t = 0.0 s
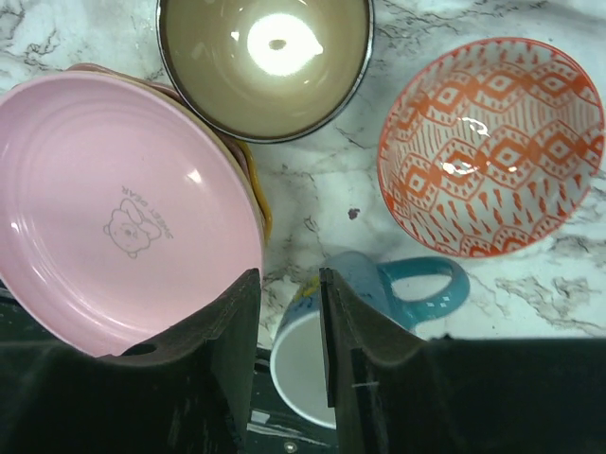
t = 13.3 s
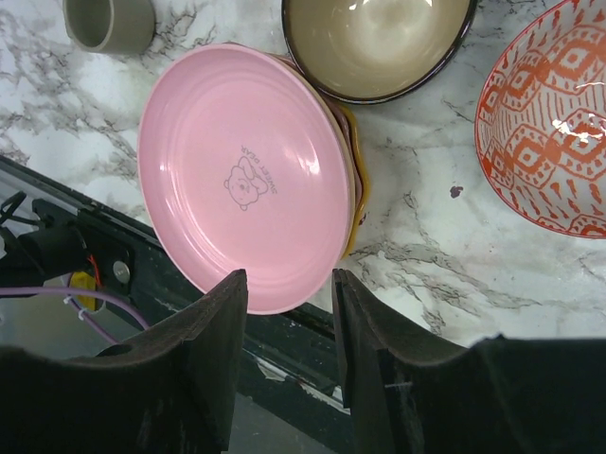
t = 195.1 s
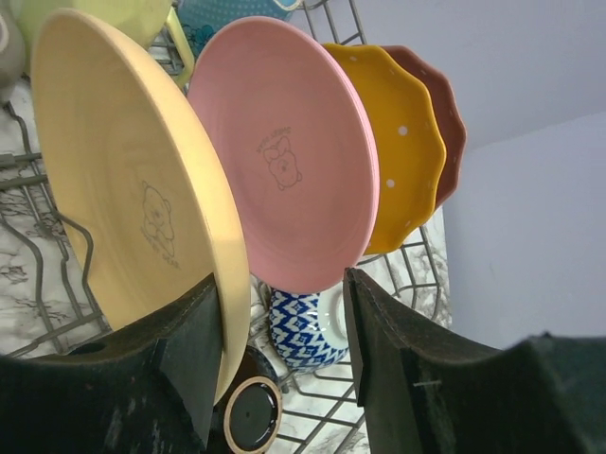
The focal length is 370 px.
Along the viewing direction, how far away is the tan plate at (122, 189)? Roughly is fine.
Roughly 9 inches
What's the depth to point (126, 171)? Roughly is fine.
Roughly 8 inches
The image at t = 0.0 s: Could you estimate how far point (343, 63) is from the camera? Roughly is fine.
Roughly 8 inches
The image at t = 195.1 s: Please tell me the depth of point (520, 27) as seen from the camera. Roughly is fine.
Roughly 19 inches
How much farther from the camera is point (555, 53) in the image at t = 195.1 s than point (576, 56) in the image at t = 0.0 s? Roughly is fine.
12 inches
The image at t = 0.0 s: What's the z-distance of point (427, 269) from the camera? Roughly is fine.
Roughly 9 inches
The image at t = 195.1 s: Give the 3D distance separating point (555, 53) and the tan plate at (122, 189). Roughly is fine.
Roughly 24 inches
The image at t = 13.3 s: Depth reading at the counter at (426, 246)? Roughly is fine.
Roughly 11 inches
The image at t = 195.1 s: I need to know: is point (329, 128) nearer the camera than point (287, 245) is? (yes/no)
Yes
